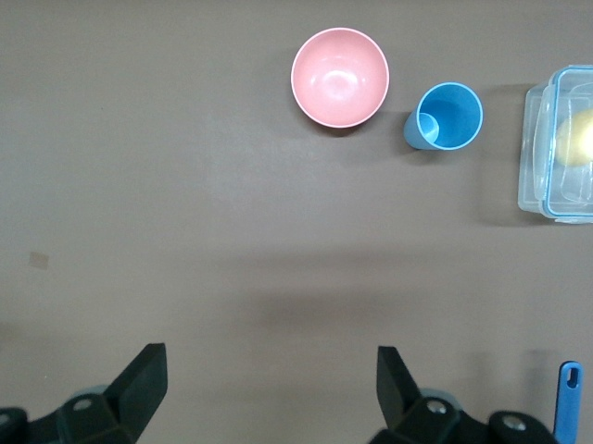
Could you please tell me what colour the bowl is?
The bowl is pink.
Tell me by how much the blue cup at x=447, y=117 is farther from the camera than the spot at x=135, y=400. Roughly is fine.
Along the optical axis, the blue cup at x=447, y=117 is offset behind the spot at x=135, y=400 by 39 cm.
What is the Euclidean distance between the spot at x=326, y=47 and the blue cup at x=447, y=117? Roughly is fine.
The vector from the spot at x=326, y=47 to the blue cup at x=447, y=117 has a length of 20 cm.
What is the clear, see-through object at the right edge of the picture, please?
A plastic container
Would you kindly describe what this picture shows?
The picture shows a bowl, a cup and a clear plastic container on a plain greyish surface, with black gripper parts and a blue handle along the bottom edge.
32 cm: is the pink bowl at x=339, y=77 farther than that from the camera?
Yes.
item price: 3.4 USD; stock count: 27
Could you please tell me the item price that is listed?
3.4 USD
